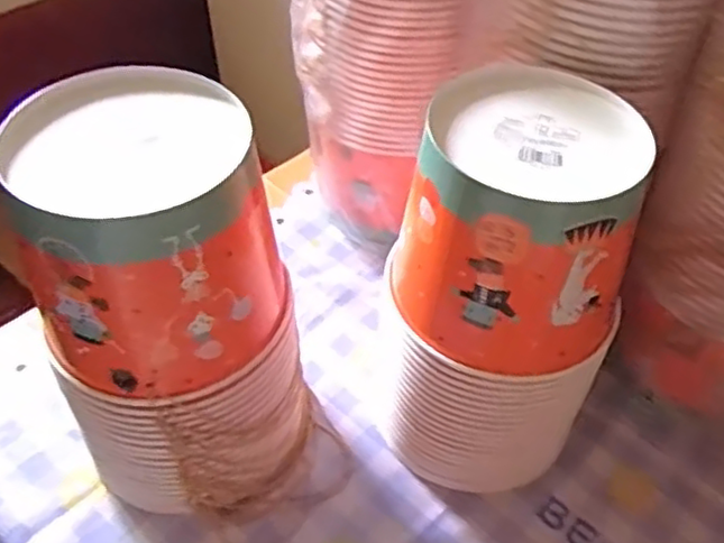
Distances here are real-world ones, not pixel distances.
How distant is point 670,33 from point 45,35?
2.772 ft

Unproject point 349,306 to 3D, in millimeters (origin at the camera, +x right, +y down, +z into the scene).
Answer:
(-12, 34, 713)

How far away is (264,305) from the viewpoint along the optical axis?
0.461 metres

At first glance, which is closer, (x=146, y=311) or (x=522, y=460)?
(x=146, y=311)

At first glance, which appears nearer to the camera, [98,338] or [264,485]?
[98,338]

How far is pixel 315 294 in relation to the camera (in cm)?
71.6

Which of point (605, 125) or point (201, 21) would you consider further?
point (201, 21)

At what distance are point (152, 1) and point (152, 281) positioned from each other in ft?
2.801

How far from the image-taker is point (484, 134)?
433 millimetres

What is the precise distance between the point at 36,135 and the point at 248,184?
0.121 meters

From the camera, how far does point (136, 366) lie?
0.428 metres

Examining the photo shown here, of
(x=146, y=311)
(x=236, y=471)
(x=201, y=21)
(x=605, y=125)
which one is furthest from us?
(x=201, y=21)

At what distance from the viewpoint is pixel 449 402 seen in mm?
511

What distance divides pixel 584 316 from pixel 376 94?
0.911 feet

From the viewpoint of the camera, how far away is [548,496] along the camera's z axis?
22.44 inches

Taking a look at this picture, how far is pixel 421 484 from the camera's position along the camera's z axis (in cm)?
57.7

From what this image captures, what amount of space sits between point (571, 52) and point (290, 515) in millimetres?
386

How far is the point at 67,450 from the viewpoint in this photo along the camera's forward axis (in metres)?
0.588

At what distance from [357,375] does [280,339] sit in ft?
0.537

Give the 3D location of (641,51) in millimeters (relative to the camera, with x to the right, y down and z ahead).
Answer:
(174, -137, 447)

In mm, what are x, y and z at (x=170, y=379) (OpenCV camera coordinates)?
(-112, 64, 438)

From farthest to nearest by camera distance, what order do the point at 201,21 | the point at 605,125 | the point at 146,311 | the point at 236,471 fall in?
the point at 201,21 → the point at 236,471 → the point at 605,125 → the point at 146,311

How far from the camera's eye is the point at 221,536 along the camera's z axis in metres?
0.541
